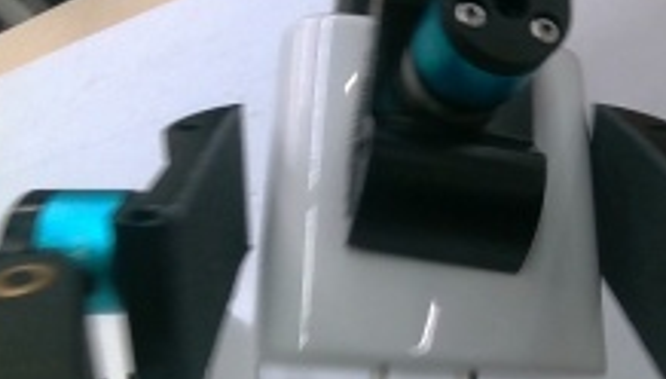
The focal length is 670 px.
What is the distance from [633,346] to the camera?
183mm

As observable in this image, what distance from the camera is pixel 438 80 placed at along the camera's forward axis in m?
0.076

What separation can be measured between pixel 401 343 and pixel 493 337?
0.038 feet

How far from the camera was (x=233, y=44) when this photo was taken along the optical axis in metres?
0.381

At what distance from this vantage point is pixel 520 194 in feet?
0.253

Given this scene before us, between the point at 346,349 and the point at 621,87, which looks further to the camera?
the point at 621,87

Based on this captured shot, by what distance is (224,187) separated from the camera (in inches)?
3.43

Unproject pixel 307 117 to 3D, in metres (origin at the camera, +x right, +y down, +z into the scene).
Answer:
(-0.003, -0.010, 0.088)

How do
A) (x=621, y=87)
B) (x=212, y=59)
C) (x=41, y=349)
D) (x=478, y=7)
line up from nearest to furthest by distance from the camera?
(x=41, y=349), (x=478, y=7), (x=621, y=87), (x=212, y=59)

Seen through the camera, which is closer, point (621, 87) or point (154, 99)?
point (621, 87)

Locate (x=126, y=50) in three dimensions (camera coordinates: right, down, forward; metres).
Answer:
(-0.136, -0.093, 0.440)

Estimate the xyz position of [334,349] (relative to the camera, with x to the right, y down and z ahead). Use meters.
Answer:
(0.000, 0.019, 0.081)

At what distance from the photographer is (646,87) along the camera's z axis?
23.0 centimetres

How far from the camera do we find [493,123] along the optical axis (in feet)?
0.263

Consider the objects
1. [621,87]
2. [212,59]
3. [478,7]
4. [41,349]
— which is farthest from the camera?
[212,59]

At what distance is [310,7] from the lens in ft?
1.200

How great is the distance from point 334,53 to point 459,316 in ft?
0.124

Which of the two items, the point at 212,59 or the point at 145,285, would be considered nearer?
the point at 145,285

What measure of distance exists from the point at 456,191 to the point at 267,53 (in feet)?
0.967

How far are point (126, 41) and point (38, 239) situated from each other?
400mm

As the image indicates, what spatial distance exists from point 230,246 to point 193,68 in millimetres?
312

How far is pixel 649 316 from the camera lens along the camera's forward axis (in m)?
0.083

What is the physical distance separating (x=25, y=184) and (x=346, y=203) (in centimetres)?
36.3
